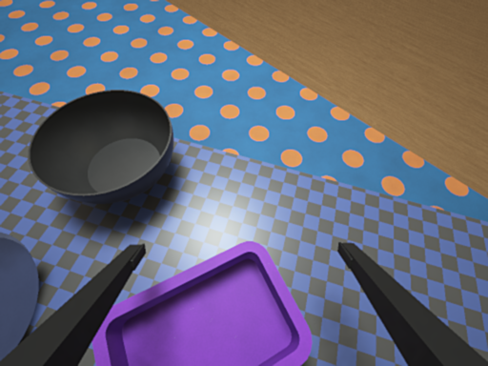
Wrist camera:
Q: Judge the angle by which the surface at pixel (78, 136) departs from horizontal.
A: 62°
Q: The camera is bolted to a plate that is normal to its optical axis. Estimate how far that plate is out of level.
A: 30°
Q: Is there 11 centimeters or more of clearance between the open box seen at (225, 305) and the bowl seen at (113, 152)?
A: No
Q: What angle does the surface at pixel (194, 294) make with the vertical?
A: 90°
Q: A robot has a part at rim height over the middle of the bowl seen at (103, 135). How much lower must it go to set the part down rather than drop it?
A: 4 centimeters
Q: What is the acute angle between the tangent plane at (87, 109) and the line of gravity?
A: 10°
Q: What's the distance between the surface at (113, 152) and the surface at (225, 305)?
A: 17 centimeters
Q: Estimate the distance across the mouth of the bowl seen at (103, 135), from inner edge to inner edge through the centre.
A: 10 centimeters
